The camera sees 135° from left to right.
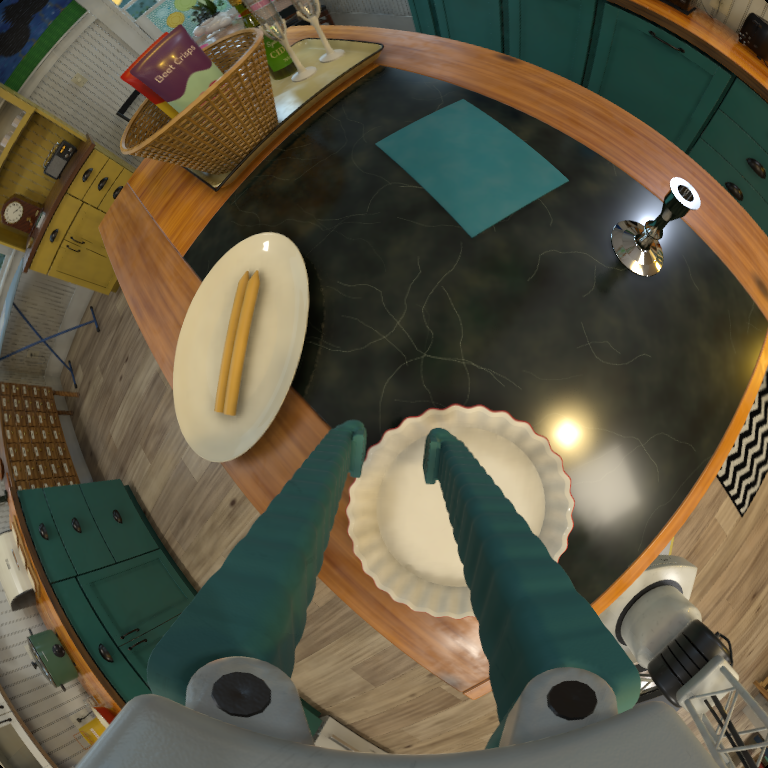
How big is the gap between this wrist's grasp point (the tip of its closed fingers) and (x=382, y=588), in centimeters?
18.5

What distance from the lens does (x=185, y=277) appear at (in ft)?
1.699

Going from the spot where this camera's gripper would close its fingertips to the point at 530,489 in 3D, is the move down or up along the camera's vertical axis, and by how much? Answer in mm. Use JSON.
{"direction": "down", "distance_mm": 61}

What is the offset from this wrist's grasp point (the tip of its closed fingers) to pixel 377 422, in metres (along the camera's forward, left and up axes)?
(0.104, 0.018, 0.014)

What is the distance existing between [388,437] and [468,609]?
232 millimetres

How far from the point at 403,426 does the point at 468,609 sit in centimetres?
23.6

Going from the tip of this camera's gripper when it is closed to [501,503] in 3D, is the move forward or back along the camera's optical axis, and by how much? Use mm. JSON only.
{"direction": "back", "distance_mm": 161}

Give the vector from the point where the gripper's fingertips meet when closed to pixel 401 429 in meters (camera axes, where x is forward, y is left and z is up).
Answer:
(0.051, -0.009, 0.013)

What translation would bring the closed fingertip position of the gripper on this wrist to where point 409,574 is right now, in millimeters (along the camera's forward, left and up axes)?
(66, -22, -178)

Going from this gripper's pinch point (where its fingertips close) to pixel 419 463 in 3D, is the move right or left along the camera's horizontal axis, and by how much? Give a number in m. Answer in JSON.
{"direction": "right", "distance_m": 0.032}

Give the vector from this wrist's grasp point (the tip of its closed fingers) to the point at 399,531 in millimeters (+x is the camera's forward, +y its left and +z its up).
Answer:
(78, -9, -120)

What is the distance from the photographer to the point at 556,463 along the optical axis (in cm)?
30.4

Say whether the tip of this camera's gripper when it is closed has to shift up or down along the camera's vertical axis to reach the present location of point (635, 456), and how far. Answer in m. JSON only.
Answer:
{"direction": "down", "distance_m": 0.028}

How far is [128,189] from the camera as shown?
2.167 ft

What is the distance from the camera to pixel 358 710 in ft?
3.839

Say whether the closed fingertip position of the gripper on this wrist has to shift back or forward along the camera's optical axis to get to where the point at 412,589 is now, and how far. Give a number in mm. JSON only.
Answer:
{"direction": "forward", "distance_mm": 46}

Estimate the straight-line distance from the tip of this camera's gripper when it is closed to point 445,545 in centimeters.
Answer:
16.2

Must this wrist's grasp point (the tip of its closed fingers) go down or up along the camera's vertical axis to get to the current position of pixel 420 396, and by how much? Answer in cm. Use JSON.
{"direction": "up", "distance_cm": 4.7}

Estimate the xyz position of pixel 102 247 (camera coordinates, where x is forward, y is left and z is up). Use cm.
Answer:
(151.3, 194.5, 94.3)

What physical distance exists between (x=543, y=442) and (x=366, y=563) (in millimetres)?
243
